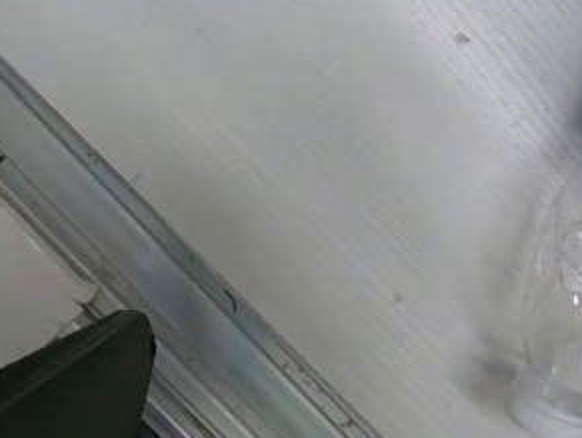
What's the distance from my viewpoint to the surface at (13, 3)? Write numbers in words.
three hundred eight millimetres
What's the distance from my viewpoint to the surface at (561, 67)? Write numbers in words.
two hundred ninety millimetres
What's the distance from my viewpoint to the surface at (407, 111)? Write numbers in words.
three hundred millimetres
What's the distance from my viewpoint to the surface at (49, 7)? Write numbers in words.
three hundred seven millimetres
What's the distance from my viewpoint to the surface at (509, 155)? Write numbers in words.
two hundred ninety-nine millimetres
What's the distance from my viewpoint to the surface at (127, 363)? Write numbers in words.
one hundred forty-three millimetres
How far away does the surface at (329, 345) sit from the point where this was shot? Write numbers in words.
three hundred twenty-one millimetres
